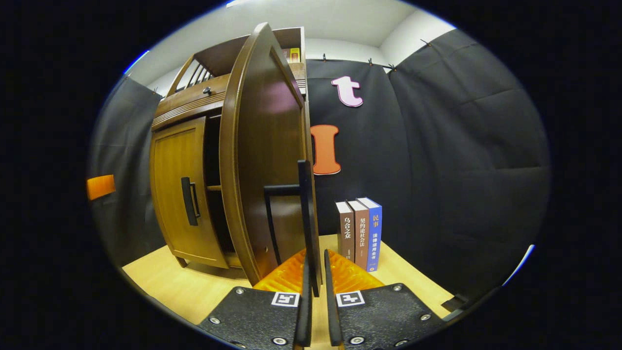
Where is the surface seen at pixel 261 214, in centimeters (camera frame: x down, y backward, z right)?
(3.7, -12.4, -4.1)

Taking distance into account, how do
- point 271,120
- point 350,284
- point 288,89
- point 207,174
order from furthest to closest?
point 207,174 → point 288,89 → point 271,120 → point 350,284

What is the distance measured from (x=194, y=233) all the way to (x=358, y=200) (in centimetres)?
57.4

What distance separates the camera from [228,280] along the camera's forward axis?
398mm

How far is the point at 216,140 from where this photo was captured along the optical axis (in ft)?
1.440

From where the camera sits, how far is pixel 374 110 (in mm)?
886

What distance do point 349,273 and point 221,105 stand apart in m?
0.488

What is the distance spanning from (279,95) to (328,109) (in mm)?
775

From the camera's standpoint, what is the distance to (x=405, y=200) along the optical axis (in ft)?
2.920

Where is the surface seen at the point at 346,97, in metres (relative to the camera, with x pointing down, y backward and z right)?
(-0.566, -0.884, 0.228)

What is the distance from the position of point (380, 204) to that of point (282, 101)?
89.0cm

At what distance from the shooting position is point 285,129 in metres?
0.220

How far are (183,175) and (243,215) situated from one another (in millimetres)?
420

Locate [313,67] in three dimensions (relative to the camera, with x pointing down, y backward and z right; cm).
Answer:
(-88.0, -88.9, 1.8)

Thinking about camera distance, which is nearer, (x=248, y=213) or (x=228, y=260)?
(x=248, y=213)

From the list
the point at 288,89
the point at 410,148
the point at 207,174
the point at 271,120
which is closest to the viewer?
the point at 271,120

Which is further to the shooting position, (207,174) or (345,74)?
(345,74)

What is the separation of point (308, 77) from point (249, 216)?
111.0 cm

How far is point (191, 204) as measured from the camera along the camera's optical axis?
321mm

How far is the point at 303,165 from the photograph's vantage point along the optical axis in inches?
4.15

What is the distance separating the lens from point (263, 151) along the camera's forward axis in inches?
5.66

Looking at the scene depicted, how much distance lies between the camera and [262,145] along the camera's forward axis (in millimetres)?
142
